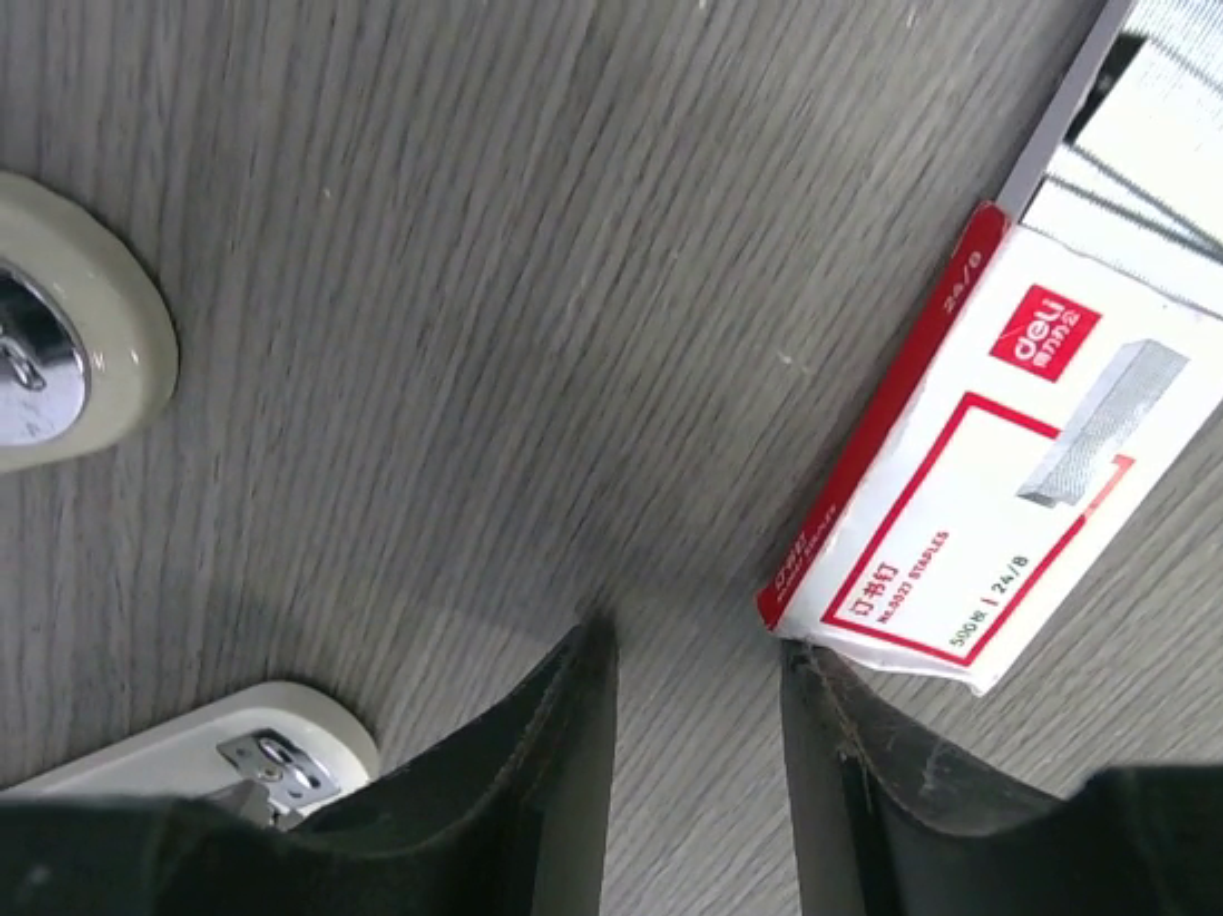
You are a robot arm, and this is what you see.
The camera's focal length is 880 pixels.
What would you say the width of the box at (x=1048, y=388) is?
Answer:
4 cm
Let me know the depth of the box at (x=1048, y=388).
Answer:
11 cm
